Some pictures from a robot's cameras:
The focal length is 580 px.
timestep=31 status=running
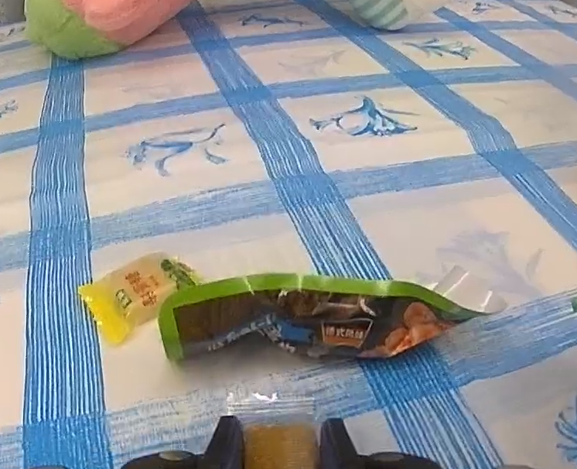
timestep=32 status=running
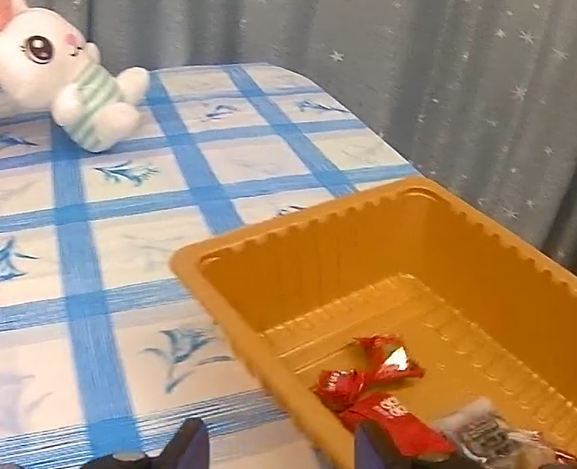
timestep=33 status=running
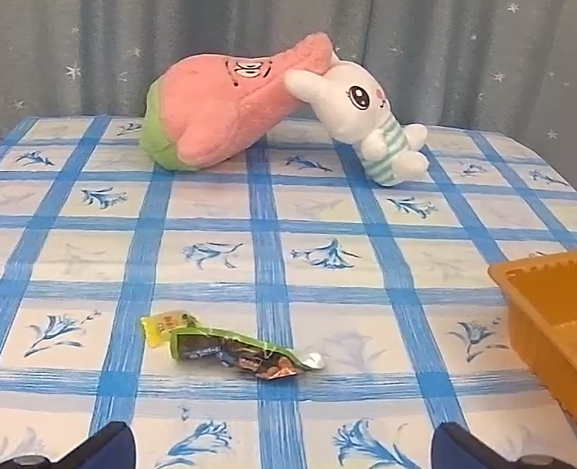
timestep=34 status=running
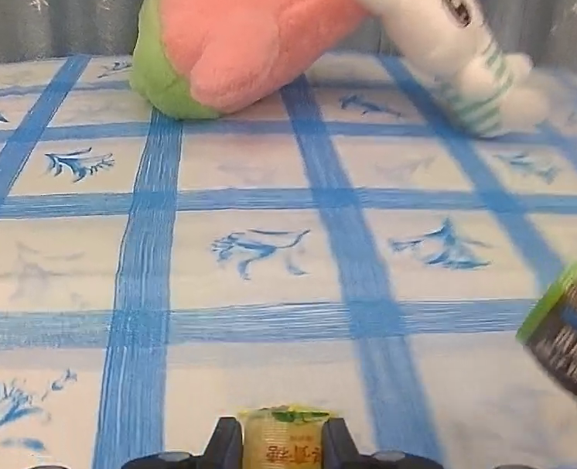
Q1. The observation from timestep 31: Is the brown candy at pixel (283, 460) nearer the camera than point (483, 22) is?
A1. Yep

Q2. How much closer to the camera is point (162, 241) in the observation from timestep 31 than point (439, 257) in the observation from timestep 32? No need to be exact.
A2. 17 centimeters

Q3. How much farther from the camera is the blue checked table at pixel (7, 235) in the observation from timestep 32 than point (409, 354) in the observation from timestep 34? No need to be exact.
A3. 15 centimeters

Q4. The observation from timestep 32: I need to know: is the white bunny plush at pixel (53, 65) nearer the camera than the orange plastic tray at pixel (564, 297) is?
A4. Nope

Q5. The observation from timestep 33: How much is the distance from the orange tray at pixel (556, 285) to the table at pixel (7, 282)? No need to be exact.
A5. 50 centimeters

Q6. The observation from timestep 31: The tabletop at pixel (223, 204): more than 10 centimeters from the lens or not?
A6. Yep

